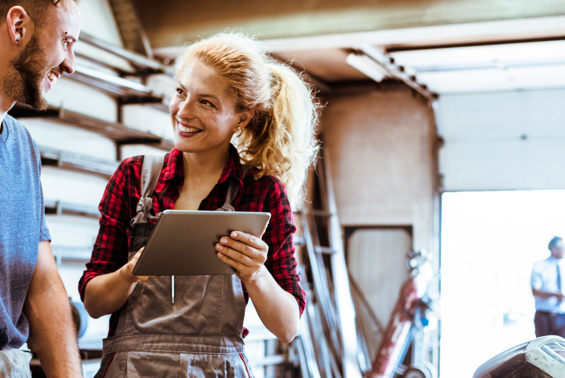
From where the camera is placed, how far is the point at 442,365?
31.4 feet

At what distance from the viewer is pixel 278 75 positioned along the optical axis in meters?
2.27

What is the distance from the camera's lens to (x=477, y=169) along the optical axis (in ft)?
31.3

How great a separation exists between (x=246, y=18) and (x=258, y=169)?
4.55m

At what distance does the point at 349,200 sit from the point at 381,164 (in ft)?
1.92

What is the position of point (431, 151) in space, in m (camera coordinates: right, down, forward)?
(1.74, -0.43, 9.76)

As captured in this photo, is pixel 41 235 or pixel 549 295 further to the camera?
pixel 549 295

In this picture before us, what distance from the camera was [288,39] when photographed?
20.6 ft

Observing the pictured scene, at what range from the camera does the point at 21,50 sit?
1.69 metres

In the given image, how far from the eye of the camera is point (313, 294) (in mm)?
8779

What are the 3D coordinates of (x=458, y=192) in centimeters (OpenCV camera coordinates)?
(204, 5, 966)

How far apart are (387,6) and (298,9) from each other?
0.69 metres

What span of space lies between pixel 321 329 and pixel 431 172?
7.80 feet

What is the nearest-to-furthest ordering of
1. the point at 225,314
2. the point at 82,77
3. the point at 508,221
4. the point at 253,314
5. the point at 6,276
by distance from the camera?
the point at 6,276 < the point at 225,314 < the point at 82,77 < the point at 253,314 < the point at 508,221

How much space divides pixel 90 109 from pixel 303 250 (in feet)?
11.3

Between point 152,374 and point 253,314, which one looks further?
point 253,314

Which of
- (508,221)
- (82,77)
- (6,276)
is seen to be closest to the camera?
(6,276)

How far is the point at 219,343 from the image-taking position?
1930mm

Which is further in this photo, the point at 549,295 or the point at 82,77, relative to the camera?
the point at 549,295

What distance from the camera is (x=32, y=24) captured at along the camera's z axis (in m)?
1.70

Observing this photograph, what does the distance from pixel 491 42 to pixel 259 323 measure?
11.1ft

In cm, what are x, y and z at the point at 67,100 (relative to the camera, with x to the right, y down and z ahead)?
(-157, -65, 580)

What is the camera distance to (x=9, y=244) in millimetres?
1629
